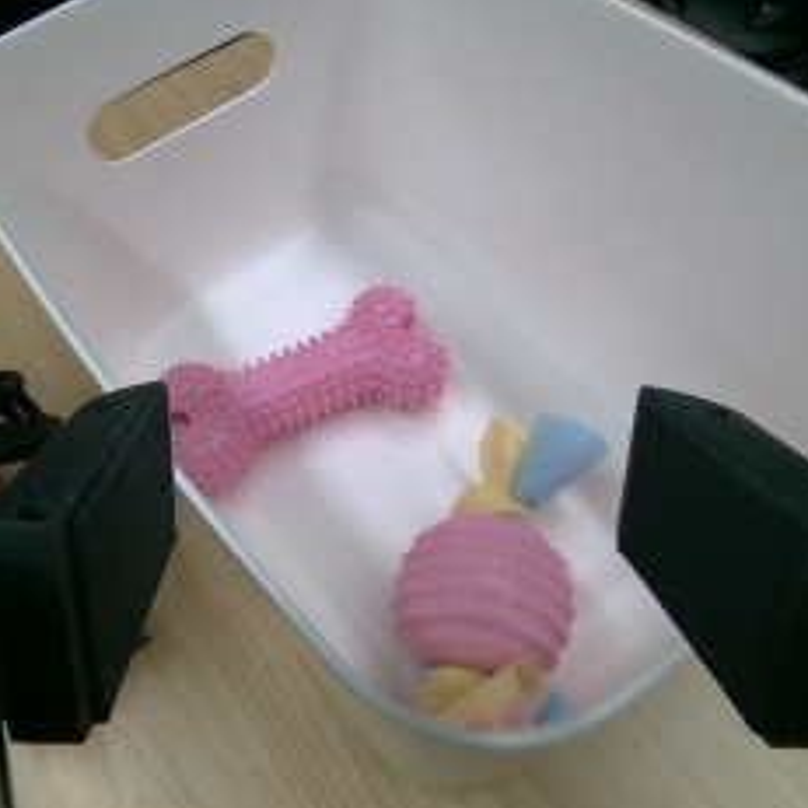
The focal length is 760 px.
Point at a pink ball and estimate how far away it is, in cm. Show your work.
Position in the image: (484, 596)
Opposite edges: (393, 592), (571, 592)
Apparent span = 571 - 393 = 178 px
True span: about 5.4 cm
Distance = focal length * true span / apparent span = 760 * 5.4 / 178 = 23.1 cm
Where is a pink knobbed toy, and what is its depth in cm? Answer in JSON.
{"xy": [372, 362], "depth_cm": 30.4}
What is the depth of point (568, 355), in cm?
31.9
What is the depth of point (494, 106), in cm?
28.5
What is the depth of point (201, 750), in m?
0.263
